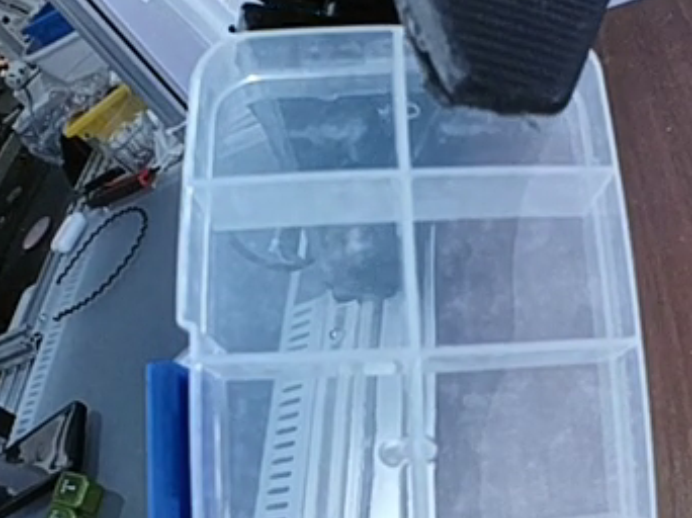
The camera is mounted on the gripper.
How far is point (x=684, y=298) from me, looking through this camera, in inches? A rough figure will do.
14 in
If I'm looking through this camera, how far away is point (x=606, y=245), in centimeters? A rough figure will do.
9 cm
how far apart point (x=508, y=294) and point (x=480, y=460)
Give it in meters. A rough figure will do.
0.02 m
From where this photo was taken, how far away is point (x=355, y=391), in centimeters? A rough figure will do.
9 cm
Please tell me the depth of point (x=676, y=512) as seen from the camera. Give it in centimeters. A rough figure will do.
29 cm
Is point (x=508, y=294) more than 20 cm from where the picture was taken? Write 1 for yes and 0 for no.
0
